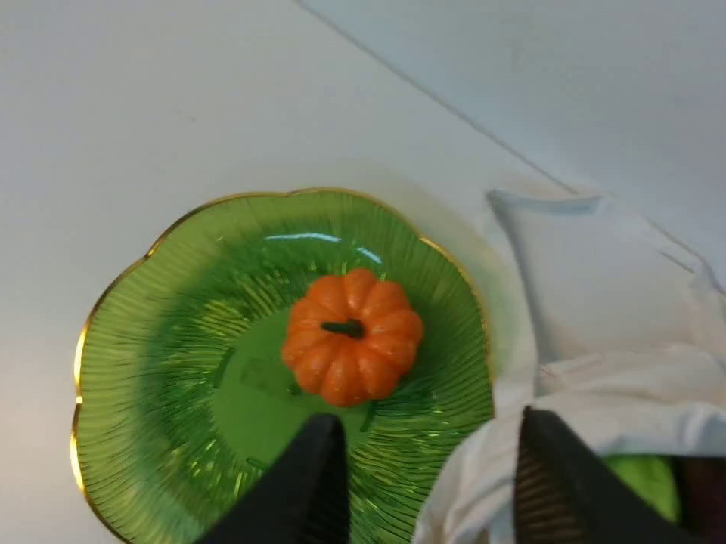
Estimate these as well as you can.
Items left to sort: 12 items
**Could you work out the distance between the plate at (146, 355) and point (221, 384), in inches?**
about 1.9 inches

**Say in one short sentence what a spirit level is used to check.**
A spirit level is used to check whether a surface is perfectly horizontal or vertical.

**Point (40, 34) vs point (545, 363): is the first one nearer the camera?**
no

**Estimate how far from the lens the plate at (146, 355) is. In inches, please.**
about 16.4 inches

**i need the depth for point (240, 332)
In inches, please.**
about 16.7 inches

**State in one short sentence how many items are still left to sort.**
There are 12 items left to sort.

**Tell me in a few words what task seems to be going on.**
Picking or placing a small pumpkin

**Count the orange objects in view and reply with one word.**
One

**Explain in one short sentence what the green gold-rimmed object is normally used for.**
It is normally used for holding or serving food.

